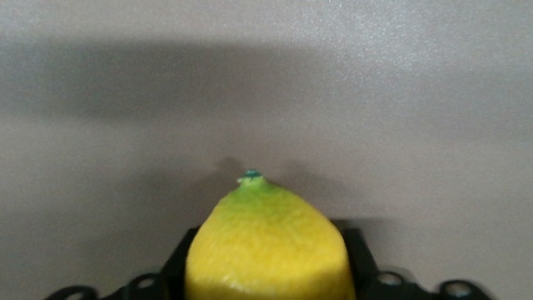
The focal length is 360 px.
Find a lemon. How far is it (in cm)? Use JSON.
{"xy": [269, 269], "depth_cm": 10.1}
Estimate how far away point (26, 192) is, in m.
0.14
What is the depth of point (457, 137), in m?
0.15
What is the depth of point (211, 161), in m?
0.14
